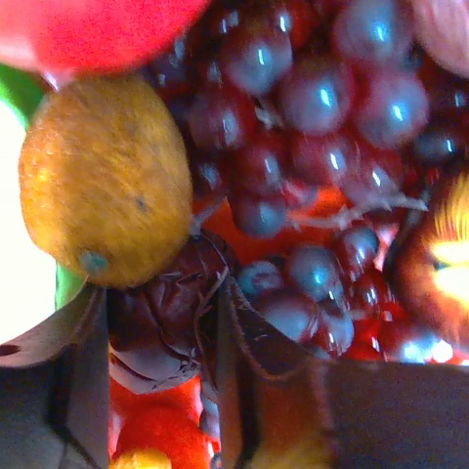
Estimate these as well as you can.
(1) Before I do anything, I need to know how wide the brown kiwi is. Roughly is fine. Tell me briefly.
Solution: Approximately 0.05 m.
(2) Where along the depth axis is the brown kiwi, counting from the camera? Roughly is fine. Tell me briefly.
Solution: Approximately 0.10 m.
